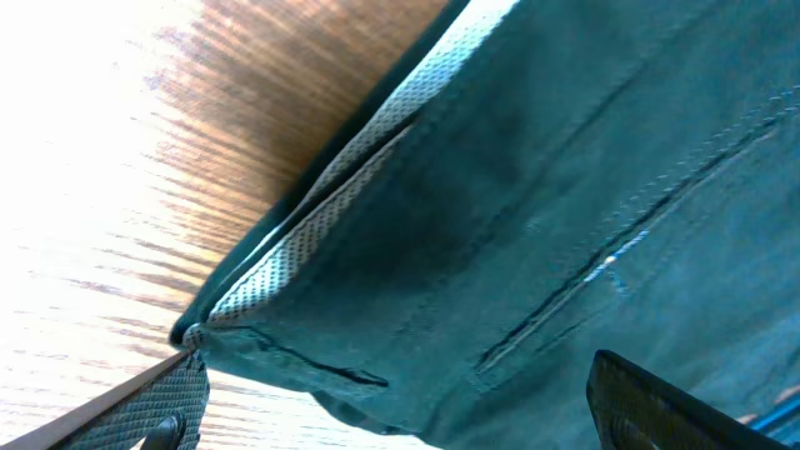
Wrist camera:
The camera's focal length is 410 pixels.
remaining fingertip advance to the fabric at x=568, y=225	4.8cm
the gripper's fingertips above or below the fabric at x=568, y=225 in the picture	below
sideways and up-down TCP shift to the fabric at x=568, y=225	5.5cm right, then 1.4cm up
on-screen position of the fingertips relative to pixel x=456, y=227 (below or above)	below
